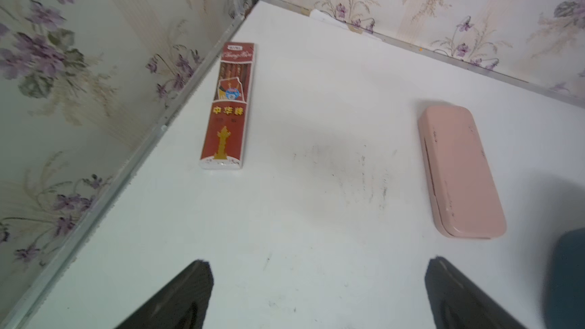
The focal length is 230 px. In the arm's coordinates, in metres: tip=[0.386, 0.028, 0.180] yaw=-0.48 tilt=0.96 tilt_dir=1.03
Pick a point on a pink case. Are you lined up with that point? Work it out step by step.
Pink case: at (460, 171)
Where the gripper would land if lowered straight down: (306, 270)
Offset right in the image ≈ 0.186 m
Offset up in the image ≈ 0.101 m
Image right, in the arm's axes = (cos(yaw), sin(yaw)) = (cos(-0.48), sin(-0.48)) = (0.887, -0.462)
Image up, in the arm's axes = (-sin(yaw), cos(yaw)) = (0.462, 0.887)
Move = offset right × image right + offset up × image up = 0.186 × (0.887, -0.462) + 0.101 × (0.462, 0.887) = (0.212, 0.004) m
Target = tip + move = (0.386, 0.028) + (0.212, 0.004) = (0.598, 0.032) m
Distance to move = √(0.212² + 0.004²) = 0.212 m
Lined up (within 0.02 m)? 0.212 ≥ 0.02, so no
